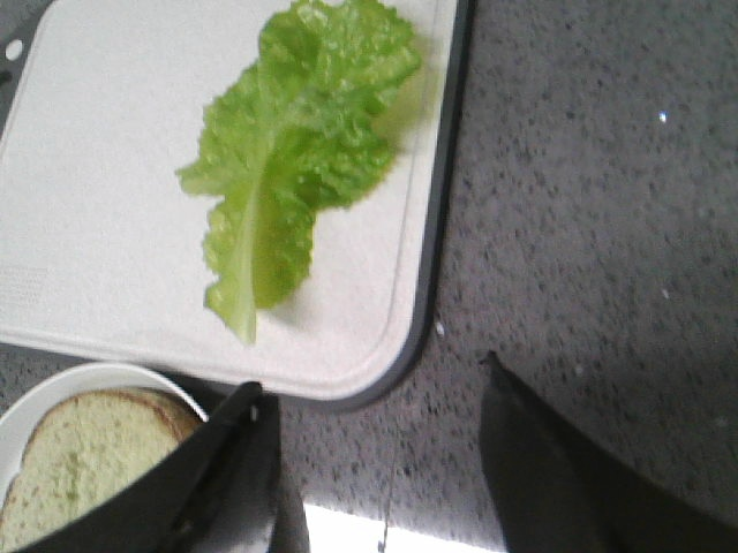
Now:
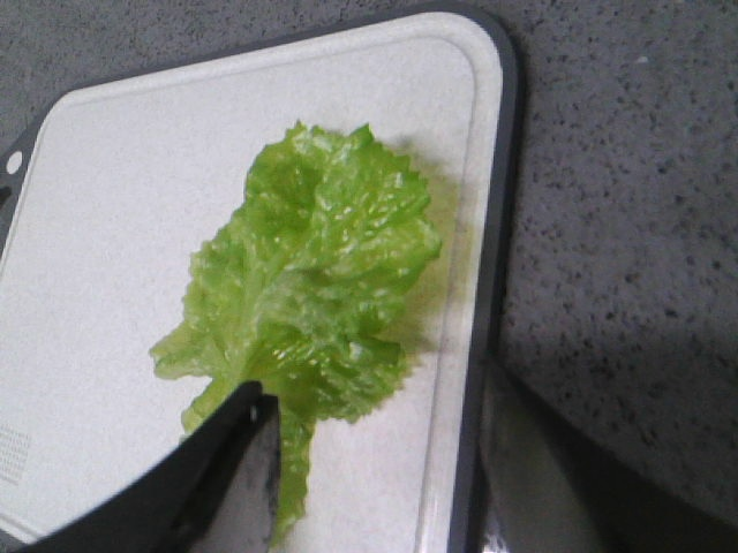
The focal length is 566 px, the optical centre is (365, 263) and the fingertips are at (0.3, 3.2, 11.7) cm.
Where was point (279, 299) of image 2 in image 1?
[297, 108]
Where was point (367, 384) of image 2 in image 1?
[359, 177]
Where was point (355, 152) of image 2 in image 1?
[355, 4]
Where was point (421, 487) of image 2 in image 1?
[399, 243]
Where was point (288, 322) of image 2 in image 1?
[304, 123]
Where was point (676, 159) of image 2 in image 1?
[577, 19]
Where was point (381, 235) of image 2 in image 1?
[374, 63]
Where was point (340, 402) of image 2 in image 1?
[337, 196]
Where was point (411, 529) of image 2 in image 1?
[391, 269]
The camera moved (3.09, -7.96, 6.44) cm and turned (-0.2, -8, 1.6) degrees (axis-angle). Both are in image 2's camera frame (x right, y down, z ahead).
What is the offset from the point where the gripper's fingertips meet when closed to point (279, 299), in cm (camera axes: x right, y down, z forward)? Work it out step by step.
In image 1: (297, 108)
Lens distortion: small
Without the rotation = (297, 108) rotated by (0.2, 8, -1.6) degrees = (372, 108)
Disparity in y = 108 - 299 = -191 px
Pixels from centre = 108 - 263 = -155 px
Depth = (focal length * move down - pixels from centre * move ahead) / disparity = (566 * (-7.96) - (-155) * 6.44) / (-191) = (-4505.36 - (-998.2)) / (-191) = -3507.16 / (-191) = 18.4 cm
Right of the camera = (x - centre x) * depth / focal length = (279 - 365) * 18.4 / 566 = -2.8 cm
Down from the camera = (y - centre y) * depth / focal length = (299 - 263) * 18.4 / 566 = 1.2 cm
Offset = (right, down, depth) - fingertips = (-2.8, 1.2, 18.4) - (0.3, 3.2, 11.7) = (-3.1, -2.0, 6.7) cm
Between the fingers? no
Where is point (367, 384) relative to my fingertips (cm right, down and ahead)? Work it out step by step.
In image 1: (359, 177)
Lens distortion: small
Without the rotation = (359, 177) rotated by (0.2, 8, -1.6) degrees = (436, 173)
Disparity in y = 173 - 384 = -211 px
Pixels from centre = 173 - 263 = -90 px
Depth = (focal length * move down - pixels from centre * move ahead) / disparity = (566 * (-7.96) - (-90) * 6.44) / (-211) = (-4505.36 - (-579.6)) / (-211) = -3925.76 / (-211) = 18.6 cm
Right of the camera = (x - centre x) * depth / focal length = (367 - 365) * 18.6 / 566 = 0.1 cm
Down from the camera = (y - centre y) * depth / focal length = (384 - 263) * 18.6 / 566 = 4.0 cm
Offset = (right, down, depth) - fingertips = (0.1, 4.0, 18.6) - (0.3, 3.2, 11.7) = (-0.2, 0.8, 6.9) cm
Between the fingers? no
